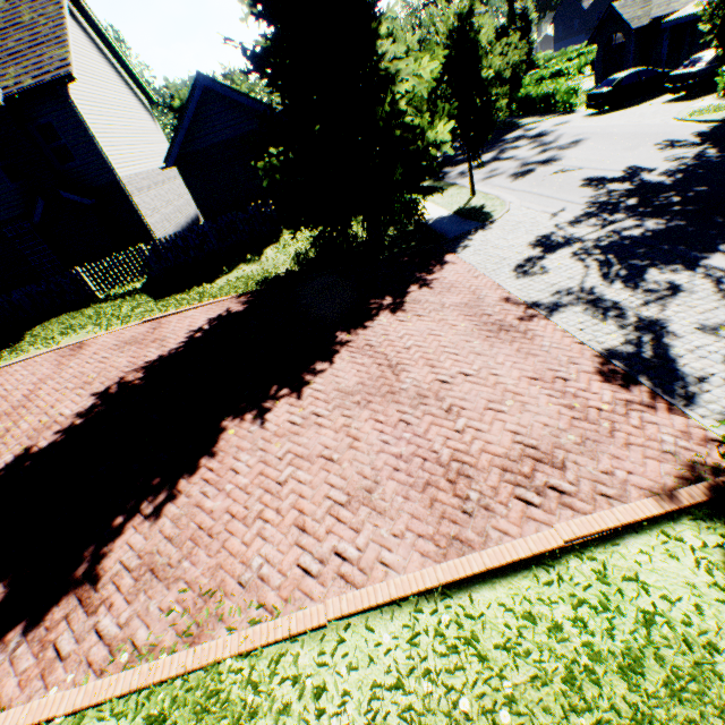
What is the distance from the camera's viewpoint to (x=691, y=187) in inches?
402

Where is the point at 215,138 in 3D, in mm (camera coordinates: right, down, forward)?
(-6190, -9441, 15297)

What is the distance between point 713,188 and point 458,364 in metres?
9.56

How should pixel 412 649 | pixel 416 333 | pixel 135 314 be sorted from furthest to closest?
pixel 135 314, pixel 416 333, pixel 412 649

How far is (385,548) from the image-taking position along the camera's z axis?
405cm

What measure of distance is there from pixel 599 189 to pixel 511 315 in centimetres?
804

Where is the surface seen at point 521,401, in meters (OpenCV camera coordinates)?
(2.45, 0.60, 5.57)

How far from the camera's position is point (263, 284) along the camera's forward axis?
1238cm

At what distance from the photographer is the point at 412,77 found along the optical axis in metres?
9.60

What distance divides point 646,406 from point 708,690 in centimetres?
328

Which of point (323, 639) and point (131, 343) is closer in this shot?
point (323, 639)

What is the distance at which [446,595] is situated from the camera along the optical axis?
3609mm

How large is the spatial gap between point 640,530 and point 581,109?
31.5 meters

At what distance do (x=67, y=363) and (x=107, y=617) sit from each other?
8733 mm

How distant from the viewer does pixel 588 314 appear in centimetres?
704

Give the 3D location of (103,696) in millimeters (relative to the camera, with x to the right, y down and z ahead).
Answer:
(-2364, 3047, 3311)

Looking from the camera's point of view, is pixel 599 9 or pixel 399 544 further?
pixel 599 9

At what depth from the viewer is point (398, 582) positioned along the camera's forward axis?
368cm

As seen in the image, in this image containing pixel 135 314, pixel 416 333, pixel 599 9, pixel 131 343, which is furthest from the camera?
pixel 599 9

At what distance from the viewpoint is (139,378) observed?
8391 mm

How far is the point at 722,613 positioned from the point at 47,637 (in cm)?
660

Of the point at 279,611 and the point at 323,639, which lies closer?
the point at 323,639

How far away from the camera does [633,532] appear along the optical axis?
12.5 feet
